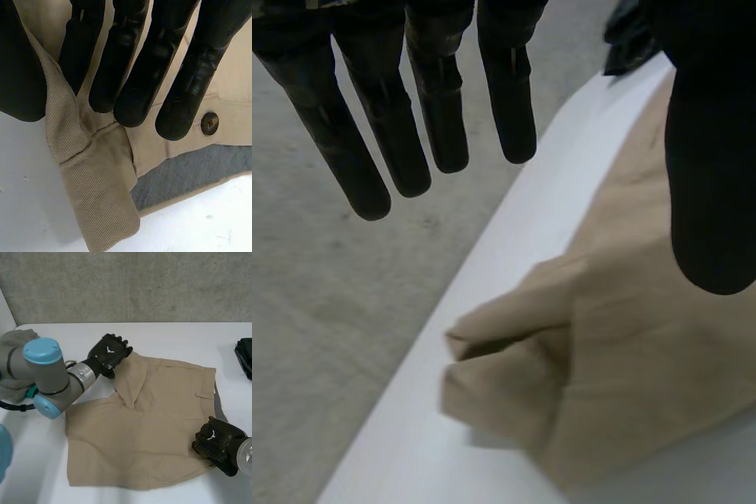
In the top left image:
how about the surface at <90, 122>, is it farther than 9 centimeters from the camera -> yes
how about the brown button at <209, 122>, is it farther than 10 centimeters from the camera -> yes
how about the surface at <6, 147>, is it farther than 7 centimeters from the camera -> yes
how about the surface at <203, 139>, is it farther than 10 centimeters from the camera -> yes
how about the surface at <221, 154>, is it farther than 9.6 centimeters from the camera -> yes
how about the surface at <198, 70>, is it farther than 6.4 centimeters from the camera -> yes
